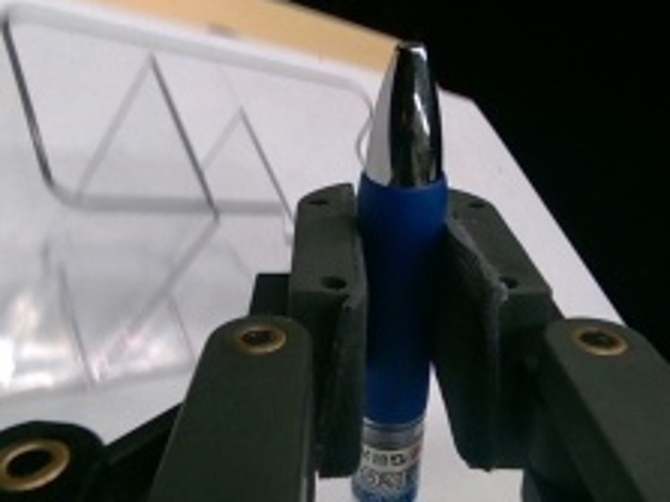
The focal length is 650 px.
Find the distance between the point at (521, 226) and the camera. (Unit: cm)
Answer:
49.4 cm
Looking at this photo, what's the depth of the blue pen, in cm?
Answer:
9.5 cm
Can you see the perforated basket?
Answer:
no
